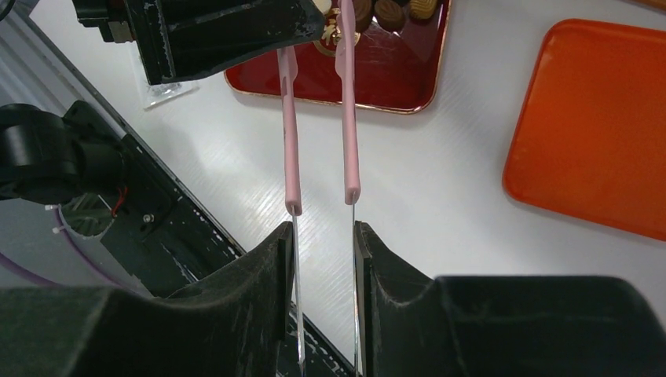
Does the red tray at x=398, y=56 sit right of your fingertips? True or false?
true
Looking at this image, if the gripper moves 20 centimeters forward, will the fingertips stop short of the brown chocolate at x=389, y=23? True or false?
true
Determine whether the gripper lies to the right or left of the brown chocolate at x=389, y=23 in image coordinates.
left
